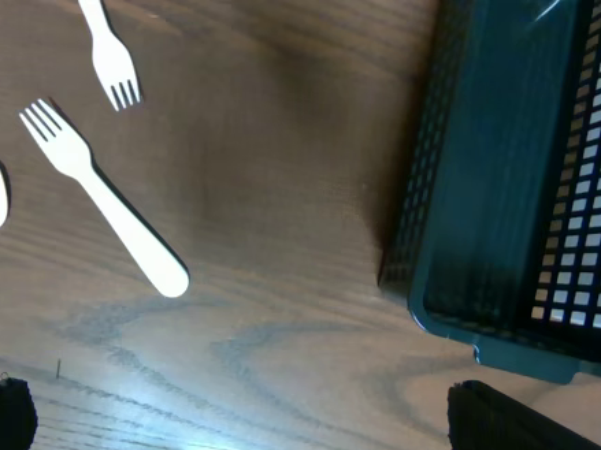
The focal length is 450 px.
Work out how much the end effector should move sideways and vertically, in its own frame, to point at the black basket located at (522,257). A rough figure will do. right by 21 cm, down by 7 cm
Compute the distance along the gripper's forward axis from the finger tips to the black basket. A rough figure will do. 21 cm
